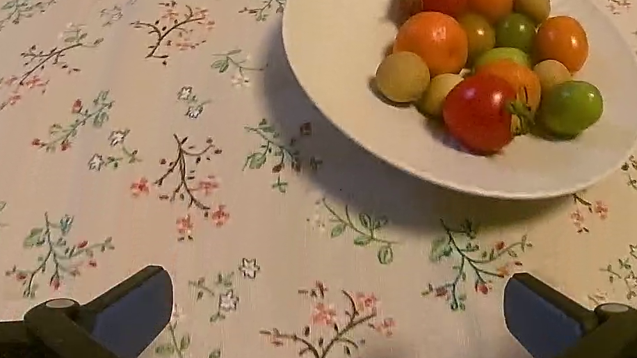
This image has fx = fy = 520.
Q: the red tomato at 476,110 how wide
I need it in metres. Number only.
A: 0.033
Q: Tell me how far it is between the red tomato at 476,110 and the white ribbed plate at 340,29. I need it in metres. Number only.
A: 0.098
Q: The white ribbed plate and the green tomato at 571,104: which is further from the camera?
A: white ribbed plate
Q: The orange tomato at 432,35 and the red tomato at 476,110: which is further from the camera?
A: orange tomato
